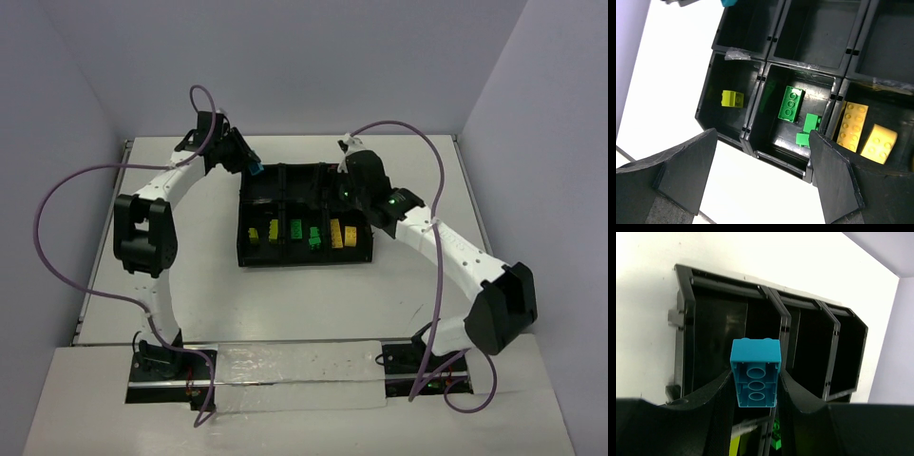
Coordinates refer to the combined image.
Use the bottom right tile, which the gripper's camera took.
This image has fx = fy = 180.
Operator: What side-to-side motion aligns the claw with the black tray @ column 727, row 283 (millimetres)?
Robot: 39 mm left
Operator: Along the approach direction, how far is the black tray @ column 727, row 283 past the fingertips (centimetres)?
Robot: 11.2 cm
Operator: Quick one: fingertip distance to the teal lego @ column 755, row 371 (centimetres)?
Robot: 1.9 cm
